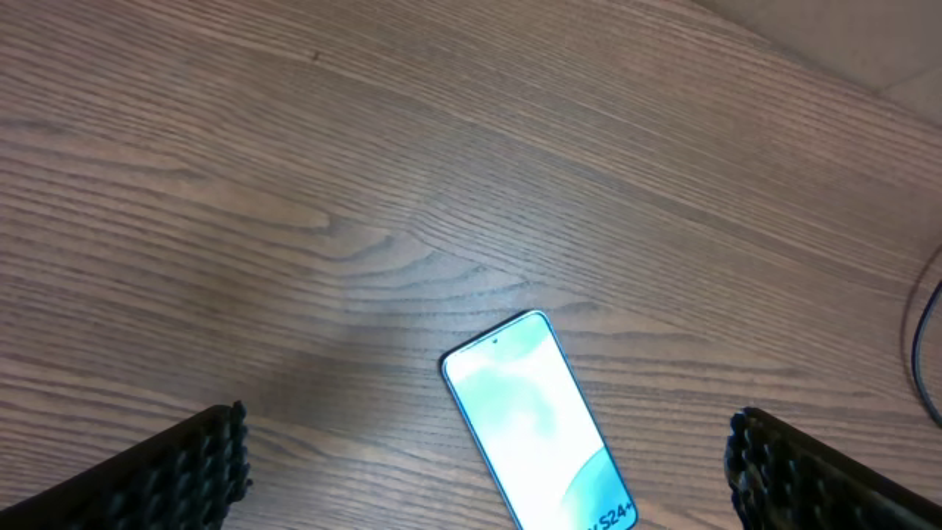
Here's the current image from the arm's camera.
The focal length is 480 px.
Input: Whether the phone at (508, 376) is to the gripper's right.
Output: yes
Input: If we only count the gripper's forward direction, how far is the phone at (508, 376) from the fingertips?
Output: around 7 inches
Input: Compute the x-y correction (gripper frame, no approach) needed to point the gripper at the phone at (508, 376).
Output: right: 1 inch, then down: 5 inches
